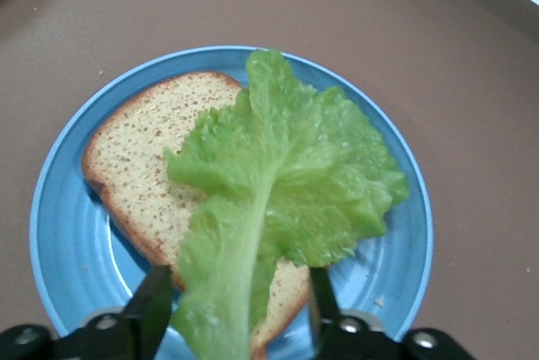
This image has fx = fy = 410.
- If the camera were pointing due north, would the lettuce at <276, 171> be west or east of the bread at <140, 159>?
- East.
- To make space for a caption beside the lettuce at <276, 171>, away from the bread at <140, 159>, should the image be padded on the left or right edge?
- Right.
